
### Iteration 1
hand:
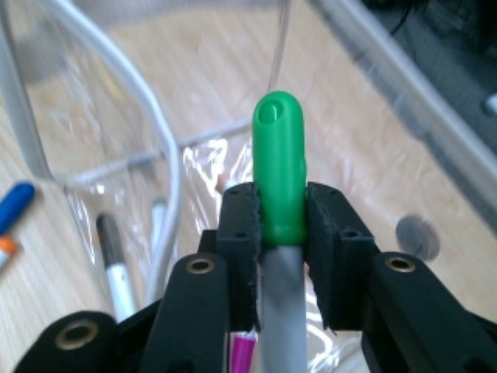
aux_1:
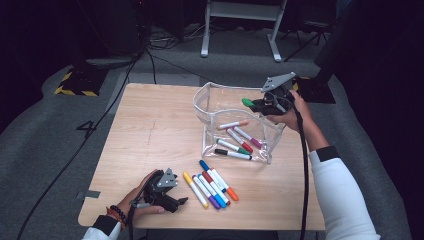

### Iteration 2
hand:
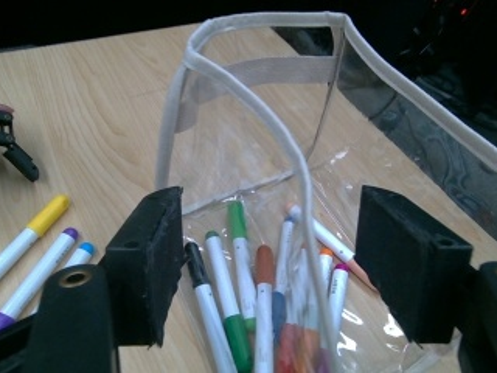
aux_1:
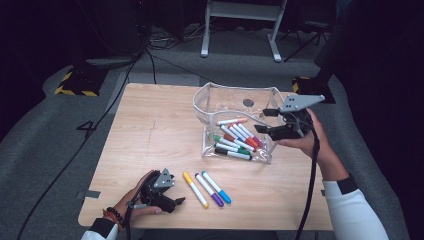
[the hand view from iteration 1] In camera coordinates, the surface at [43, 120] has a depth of 31.3 cm.
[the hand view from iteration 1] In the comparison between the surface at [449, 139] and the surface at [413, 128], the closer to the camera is the surface at [449, 139].
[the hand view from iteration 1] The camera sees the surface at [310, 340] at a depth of 27.7 cm.
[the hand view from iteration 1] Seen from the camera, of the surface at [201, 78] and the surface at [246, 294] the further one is the surface at [201, 78].
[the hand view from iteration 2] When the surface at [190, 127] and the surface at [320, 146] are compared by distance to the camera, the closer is the surface at [190, 127].
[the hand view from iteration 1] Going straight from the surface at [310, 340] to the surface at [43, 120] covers 30.9 cm.
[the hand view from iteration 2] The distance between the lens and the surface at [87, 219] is 34.3 cm.
